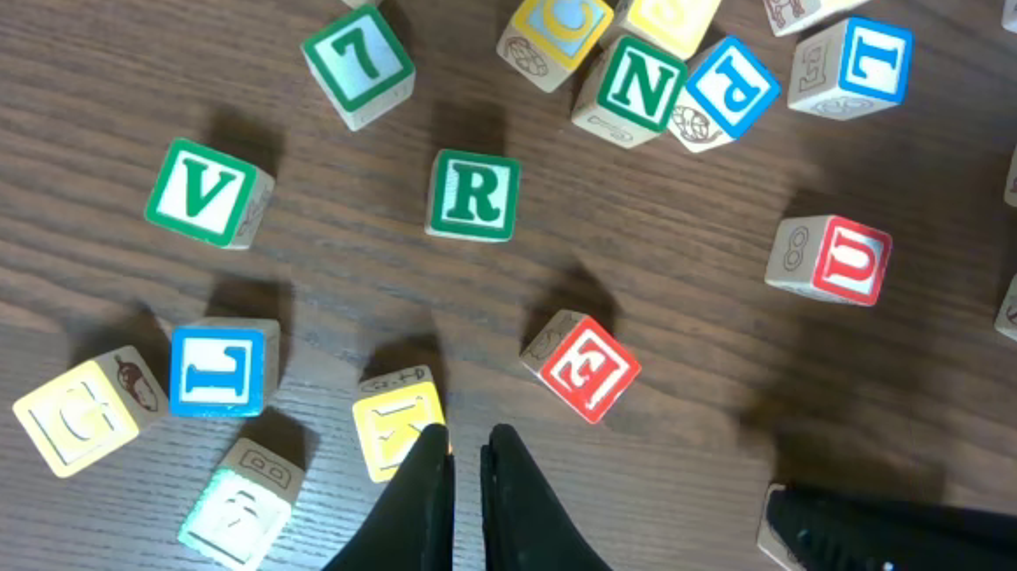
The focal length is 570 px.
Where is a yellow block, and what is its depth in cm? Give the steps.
Position in the image: (398, 422)
Edge pixels: (358, 435), (443, 412)
Size in pixels = sqrt((443 - 358)^2 + (435 - 412)^2) = 88 px
Physical size ≈ 3.1 cm
Depth = focal length * physical size / size in pixels = 570 * 3.1 / 88 = 20.1 cm
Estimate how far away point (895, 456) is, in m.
0.26
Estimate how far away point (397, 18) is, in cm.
23.0
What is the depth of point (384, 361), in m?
0.23
